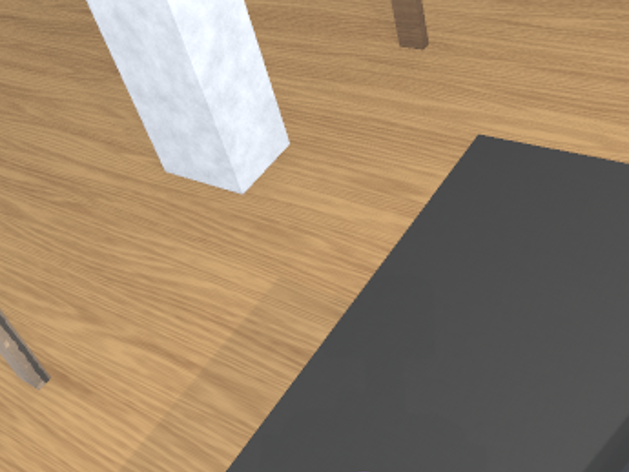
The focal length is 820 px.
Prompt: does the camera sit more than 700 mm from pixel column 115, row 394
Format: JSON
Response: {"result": true}

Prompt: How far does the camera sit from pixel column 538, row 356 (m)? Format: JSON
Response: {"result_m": 0.617}

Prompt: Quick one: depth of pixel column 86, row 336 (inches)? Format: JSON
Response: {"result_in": 76.5}

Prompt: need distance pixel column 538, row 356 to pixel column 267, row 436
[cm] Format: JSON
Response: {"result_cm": 21.1}

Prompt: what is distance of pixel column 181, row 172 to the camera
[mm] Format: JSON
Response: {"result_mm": 2293}

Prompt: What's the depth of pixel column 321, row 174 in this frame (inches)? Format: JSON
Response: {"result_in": 85.6}

